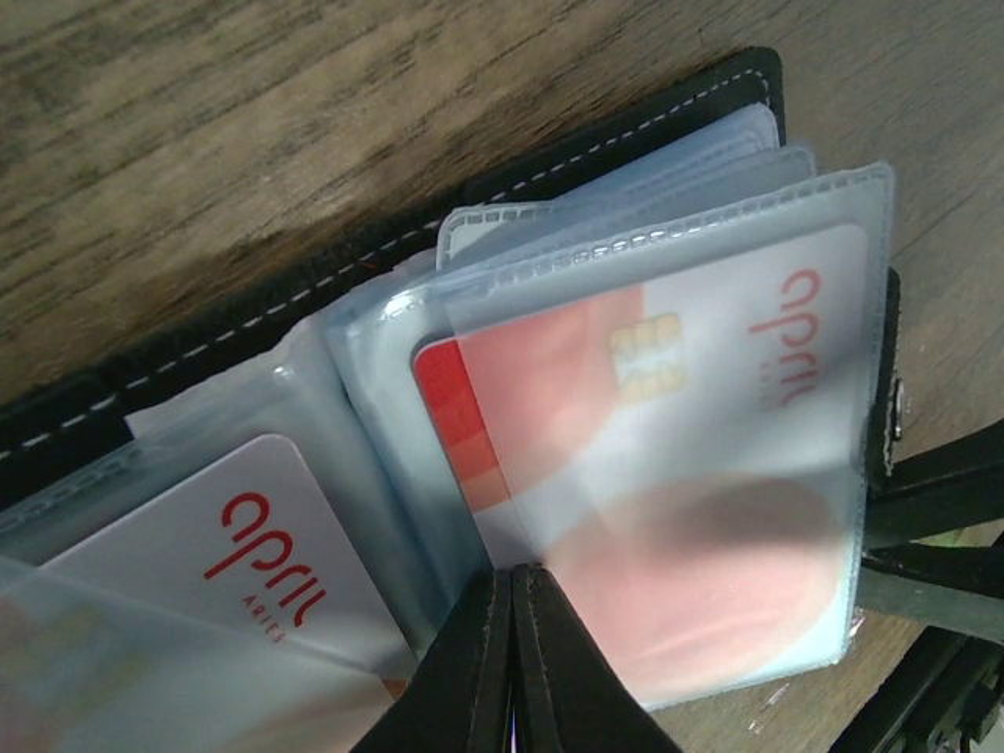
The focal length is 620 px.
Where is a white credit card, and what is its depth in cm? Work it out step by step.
Pixel: (242, 548)
Opposite edges: (225, 625), (283, 438)
Size in the image = sqrt((283 - 225)^2 + (625 - 438)^2) = 196 px
True size ≈ 2.1 cm
Depth = focal length * true size / size in the image = 620 * 2.1 / 196 = 6.6 cm
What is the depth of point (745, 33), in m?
0.09
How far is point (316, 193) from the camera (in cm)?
6.6
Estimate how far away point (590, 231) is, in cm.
7.0
